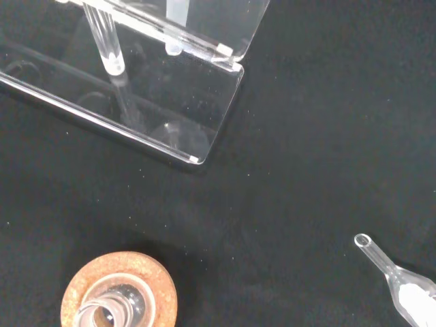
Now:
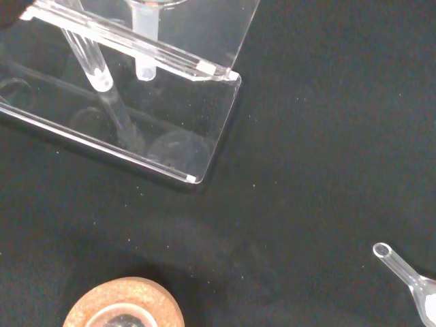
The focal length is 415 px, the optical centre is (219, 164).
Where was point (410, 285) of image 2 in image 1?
[386, 273]
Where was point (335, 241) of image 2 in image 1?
[320, 230]
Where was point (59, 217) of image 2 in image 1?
[65, 192]
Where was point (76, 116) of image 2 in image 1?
[83, 97]
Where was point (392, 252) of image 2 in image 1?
[371, 242]
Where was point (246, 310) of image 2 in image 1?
[234, 288]
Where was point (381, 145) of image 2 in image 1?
[367, 145]
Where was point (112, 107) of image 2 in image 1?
[120, 90]
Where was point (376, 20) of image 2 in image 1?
[370, 30]
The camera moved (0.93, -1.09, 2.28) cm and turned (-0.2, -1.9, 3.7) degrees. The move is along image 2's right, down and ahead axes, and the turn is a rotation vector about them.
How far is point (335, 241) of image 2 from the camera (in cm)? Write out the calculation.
Same point in image 1: (320, 230)
Lens distortion: small
Corrected for the turn = (320, 230) rotated by (0.2, 1.9, -3.7) degrees = (339, 222)
Parallax in y = 222 - 241 = -19 px
Pixels from centre = 222 - 164 = 58 px
Depth = (focal length * move down - pixels from centre * move ahead) / parallax = (415 * (-1.09) - 58 * 2.28) / (-19) = (-452.35 - 132.24) / (-19) = -584.59 / (-19) = 30.8 cm
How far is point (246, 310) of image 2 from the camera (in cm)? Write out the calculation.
Same point in image 1: (234, 288)
Lens distortion: small
Corrected for the turn = (234, 288) rotated by (0.2, 1.9, -3.7) degrees = (256, 285)
Parallax in y = 285 - 310 = -25 px
Pixels from centre = 285 - 164 = 121 px
Depth = (focal length * move down - pixels from centre * move ahead) / parallax = (415 * (-1.09) - 121 * 2.28) / (-25) = (-452.35 - 275.88) / (-25) = -728.23 / (-25) = 29.1 cm
